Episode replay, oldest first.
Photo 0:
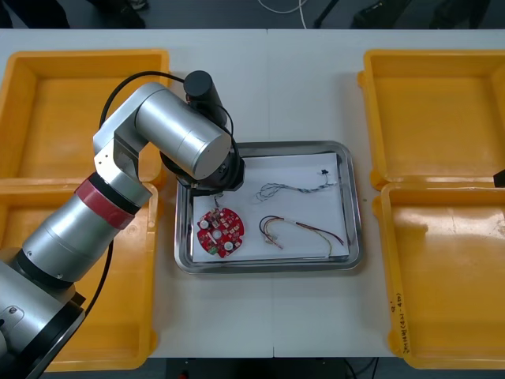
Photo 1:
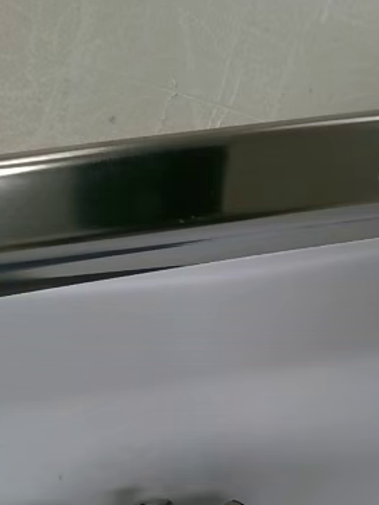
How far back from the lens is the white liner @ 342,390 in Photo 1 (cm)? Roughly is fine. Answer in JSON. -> {"value_cm": 11}
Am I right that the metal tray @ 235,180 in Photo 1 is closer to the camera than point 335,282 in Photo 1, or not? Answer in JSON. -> {"value": true}
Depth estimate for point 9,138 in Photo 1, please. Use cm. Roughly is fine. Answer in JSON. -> {"value_cm": 10}
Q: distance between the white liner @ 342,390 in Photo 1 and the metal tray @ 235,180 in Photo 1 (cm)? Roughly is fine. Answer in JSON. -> {"value_cm": 6}
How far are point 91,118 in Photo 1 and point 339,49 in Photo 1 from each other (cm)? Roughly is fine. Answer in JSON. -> {"value_cm": 5}
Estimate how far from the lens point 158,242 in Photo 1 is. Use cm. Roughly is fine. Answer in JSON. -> {"value_cm": 7}
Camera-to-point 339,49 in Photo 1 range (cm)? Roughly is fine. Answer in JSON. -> {"value_cm": 10}
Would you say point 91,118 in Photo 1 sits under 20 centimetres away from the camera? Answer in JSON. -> {"value": true}
